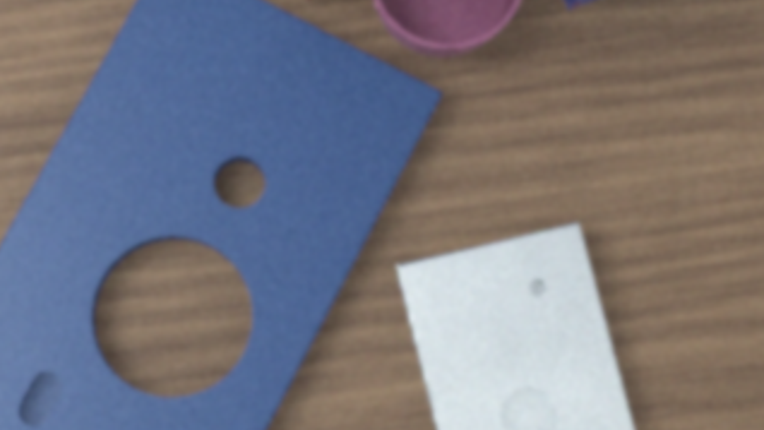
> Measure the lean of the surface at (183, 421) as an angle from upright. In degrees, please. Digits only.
90
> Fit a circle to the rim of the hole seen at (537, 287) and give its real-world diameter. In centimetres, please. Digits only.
0.4
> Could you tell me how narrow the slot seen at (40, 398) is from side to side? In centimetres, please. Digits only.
0.7
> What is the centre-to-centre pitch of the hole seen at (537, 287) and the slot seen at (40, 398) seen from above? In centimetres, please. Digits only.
11.7
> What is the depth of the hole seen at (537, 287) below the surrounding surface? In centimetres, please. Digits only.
0.4
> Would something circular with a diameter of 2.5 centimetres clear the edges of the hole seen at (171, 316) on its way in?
yes
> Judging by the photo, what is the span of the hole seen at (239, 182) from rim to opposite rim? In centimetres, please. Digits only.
1.2
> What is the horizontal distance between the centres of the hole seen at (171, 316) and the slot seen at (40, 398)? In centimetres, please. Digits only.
3.5
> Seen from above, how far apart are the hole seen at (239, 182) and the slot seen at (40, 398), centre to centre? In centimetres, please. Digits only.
6.8
